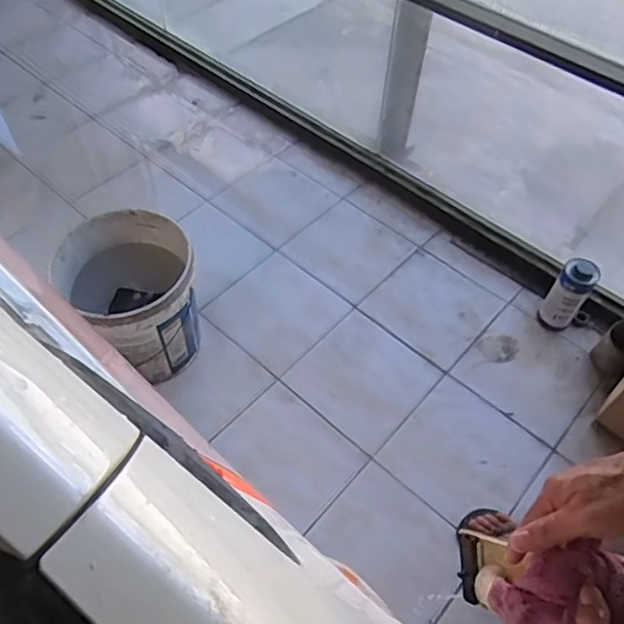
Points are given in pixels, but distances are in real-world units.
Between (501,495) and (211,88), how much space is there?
1.79m

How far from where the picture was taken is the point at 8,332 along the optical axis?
0.794 ft

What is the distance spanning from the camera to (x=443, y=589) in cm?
115.0

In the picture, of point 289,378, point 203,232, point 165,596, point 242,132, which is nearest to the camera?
point 165,596

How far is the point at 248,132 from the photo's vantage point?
2077mm

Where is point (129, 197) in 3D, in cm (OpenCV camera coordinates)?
(-57.8, -36.1, 180.2)

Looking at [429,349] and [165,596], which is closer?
[165,596]

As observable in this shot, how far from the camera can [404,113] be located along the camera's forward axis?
174.1 cm

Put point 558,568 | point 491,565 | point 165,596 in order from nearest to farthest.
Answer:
1. point 165,596
2. point 558,568
3. point 491,565

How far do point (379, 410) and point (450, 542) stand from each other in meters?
0.33

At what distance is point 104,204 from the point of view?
1793 mm

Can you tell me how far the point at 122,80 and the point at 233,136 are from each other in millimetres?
564

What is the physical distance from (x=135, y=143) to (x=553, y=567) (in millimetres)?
2085

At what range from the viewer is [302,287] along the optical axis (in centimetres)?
163.9

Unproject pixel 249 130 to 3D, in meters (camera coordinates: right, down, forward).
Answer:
(-0.228, -0.664, 2.081)

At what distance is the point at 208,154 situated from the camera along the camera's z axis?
7.194 feet

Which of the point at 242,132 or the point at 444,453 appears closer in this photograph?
the point at 444,453

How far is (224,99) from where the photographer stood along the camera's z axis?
217.1 cm

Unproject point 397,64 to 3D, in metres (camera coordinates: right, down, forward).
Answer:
(0.241, -0.700, 1.609)

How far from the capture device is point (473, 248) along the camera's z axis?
1687 millimetres

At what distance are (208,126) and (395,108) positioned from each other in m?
0.78

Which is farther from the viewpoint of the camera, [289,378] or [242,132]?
[242,132]

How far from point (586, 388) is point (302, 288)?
0.79m
